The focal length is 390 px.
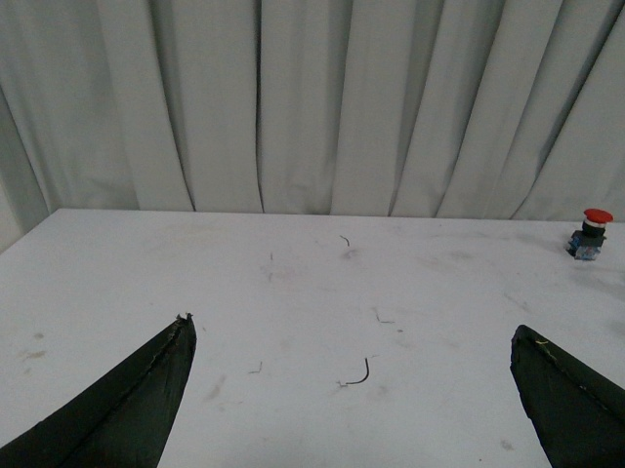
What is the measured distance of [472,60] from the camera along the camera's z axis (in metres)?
0.55

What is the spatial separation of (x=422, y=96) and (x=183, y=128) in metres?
0.36

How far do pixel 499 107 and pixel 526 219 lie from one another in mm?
247

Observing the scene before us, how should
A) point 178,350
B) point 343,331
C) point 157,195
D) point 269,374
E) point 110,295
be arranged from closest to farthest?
1. point 178,350
2. point 269,374
3. point 343,331
4. point 110,295
5. point 157,195

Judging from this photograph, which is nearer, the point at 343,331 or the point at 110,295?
the point at 343,331

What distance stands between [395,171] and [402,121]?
0.09 m

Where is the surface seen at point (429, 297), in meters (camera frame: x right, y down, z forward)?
(0.153, 0.078, 0.515)

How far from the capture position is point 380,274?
1.825 ft

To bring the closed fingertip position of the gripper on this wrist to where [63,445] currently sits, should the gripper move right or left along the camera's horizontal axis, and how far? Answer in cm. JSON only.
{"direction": "left", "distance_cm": 4.7}

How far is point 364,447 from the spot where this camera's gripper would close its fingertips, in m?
0.28

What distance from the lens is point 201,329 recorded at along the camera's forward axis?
451mm

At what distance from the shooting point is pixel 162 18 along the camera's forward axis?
0.52 metres

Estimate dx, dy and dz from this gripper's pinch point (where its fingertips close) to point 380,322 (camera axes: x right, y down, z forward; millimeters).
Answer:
(72, 80, 371)

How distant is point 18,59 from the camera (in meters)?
0.54

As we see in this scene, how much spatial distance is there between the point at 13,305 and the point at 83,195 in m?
0.26

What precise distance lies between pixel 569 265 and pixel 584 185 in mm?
165

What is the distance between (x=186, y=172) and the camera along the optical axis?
655mm

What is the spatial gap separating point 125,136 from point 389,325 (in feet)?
1.58

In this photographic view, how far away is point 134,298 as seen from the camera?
493 mm

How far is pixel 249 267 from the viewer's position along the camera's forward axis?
55.9cm

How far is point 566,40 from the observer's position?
1.707 feet

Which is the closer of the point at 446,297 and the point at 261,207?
the point at 446,297

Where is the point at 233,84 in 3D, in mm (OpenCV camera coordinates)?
(-114, -222, 557)

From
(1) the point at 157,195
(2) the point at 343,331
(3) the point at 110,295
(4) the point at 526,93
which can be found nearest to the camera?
(2) the point at 343,331

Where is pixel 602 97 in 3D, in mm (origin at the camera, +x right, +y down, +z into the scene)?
(424, -209, 566)

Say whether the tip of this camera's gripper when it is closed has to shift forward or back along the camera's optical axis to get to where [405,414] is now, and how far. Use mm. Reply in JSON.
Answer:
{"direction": "forward", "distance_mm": 262}
